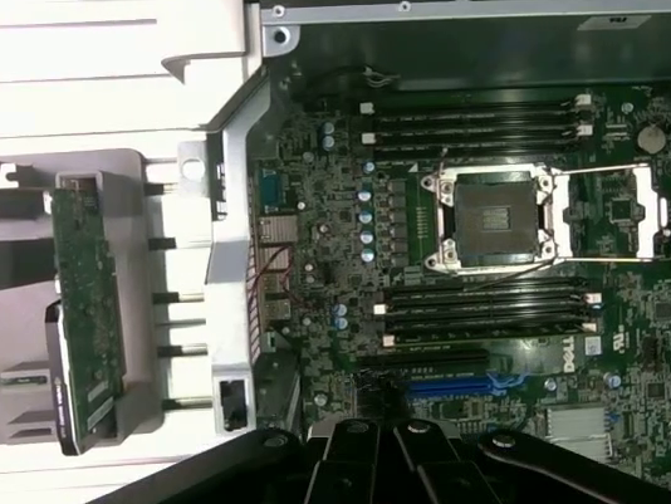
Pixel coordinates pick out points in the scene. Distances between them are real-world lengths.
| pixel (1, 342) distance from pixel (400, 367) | 29 cm. |
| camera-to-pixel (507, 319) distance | 34 cm. |
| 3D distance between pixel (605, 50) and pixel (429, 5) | 13 cm. |
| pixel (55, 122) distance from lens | 36 cm. |
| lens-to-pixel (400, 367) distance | 35 cm. |
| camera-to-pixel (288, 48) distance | 20 cm. |
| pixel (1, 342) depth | 37 cm. |
